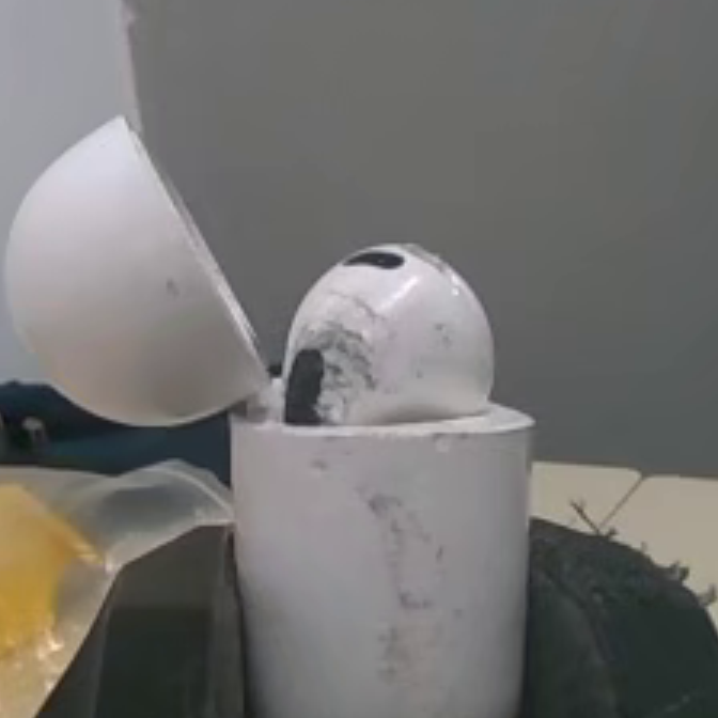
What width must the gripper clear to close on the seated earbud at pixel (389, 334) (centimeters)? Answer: Probably around 1.4 centimeters.
